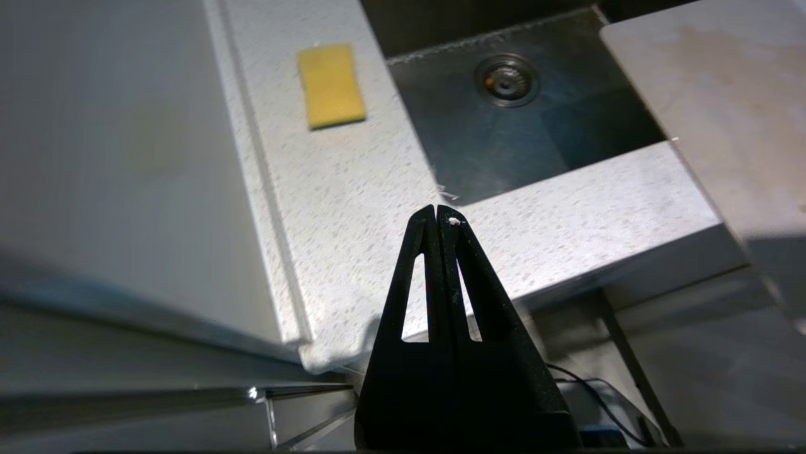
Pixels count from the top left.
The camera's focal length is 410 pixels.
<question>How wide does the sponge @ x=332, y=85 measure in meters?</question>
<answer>roughly 0.055 m</answer>
